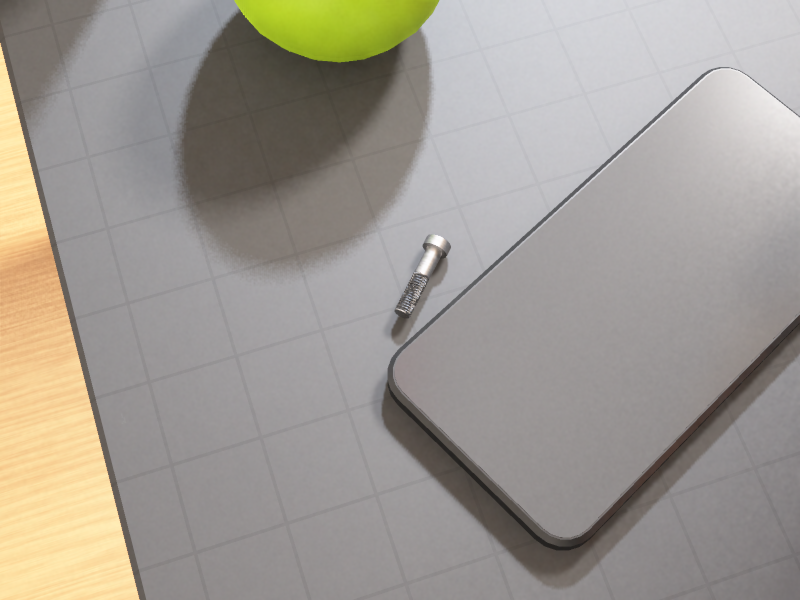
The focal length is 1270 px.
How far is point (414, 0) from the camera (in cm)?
36.0
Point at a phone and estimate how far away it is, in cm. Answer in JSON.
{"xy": [619, 314], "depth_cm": 35.6}
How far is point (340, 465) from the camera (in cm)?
34.6
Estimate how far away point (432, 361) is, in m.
0.350
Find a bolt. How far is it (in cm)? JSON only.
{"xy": [422, 273], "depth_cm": 36.2}
